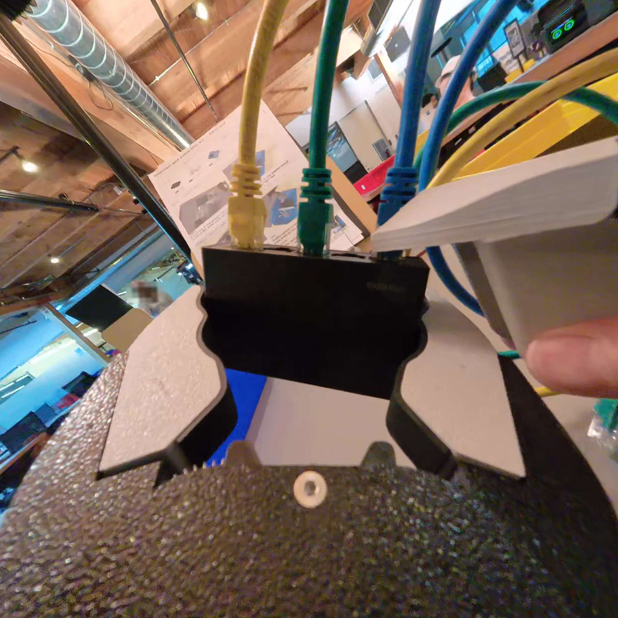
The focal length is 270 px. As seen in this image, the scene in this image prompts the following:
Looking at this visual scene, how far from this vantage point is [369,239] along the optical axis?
47.7cm

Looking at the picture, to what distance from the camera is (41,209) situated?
3984 millimetres

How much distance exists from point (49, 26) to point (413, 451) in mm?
2774

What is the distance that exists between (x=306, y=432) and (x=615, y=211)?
12.48 inches

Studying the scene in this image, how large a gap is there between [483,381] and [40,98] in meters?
2.681

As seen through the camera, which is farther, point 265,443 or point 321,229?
point 265,443

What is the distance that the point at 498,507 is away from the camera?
0.050 meters

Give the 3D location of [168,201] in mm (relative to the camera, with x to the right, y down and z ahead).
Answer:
(-307, -238, 586)

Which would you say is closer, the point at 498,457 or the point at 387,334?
the point at 498,457

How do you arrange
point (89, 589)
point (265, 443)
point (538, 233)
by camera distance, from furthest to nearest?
point (265, 443) > point (538, 233) > point (89, 589)

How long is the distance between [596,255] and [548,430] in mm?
43

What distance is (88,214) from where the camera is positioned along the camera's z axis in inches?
191.99

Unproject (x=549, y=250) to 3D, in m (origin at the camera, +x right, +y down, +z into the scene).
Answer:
(0.059, -0.015, 0.065)

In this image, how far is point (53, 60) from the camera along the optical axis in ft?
6.556

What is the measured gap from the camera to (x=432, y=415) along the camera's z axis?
2.61 inches

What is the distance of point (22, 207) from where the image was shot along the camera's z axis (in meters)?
3.755

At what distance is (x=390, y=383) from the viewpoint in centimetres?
10.5

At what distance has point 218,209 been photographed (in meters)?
0.548

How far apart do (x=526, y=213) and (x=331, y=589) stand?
3.16 inches

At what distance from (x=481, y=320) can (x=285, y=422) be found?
267mm

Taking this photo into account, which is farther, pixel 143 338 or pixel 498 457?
pixel 143 338

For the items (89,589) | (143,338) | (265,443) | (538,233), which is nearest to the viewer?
(89,589)

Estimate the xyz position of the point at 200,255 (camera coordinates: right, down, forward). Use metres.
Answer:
(-0.216, -0.108, 0.535)
